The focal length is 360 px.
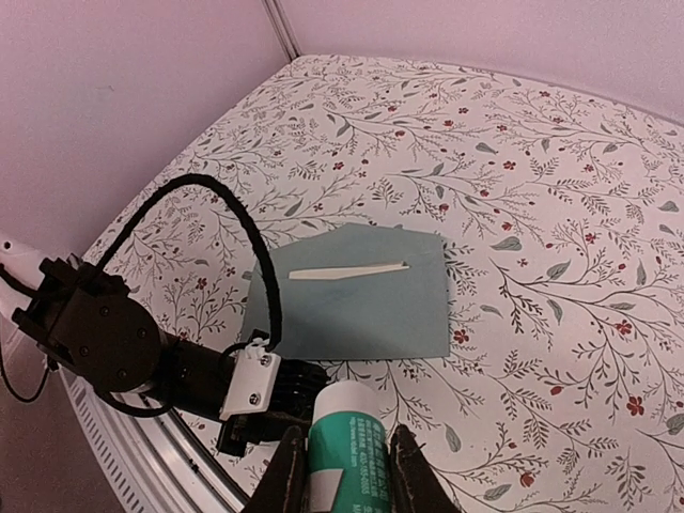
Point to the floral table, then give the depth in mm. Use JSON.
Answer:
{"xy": [556, 160], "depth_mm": 402}

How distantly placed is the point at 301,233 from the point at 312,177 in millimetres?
101

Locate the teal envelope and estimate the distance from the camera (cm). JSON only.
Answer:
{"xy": [353, 305], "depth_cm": 35.2}

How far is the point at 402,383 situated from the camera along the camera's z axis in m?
0.310

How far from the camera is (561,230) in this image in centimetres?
34.6

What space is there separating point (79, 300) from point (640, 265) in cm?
48.1

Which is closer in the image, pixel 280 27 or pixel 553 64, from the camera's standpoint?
pixel 553 64

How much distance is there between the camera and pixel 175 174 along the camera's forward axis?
65.1 cm

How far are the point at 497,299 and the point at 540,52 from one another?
1.477 feet

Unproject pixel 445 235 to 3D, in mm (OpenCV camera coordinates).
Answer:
(112, -20, 389)

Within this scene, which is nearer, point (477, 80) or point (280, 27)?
point (477, 80)

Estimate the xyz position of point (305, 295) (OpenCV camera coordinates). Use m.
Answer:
(-0.039, 0.043, 0.375)

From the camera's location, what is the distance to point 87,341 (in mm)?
172

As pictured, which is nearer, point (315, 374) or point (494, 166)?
point (315, 374)

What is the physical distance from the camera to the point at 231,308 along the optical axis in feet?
1.365

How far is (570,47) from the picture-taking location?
441mm

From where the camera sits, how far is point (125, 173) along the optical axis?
0.670 m

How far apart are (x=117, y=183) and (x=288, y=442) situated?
2.523 ft

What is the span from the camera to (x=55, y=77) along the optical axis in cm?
47.5

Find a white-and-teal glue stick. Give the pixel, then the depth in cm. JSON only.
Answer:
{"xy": [344, 454], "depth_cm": 7.7}

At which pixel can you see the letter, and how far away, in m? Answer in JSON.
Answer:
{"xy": [347, 270], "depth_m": 0.375}
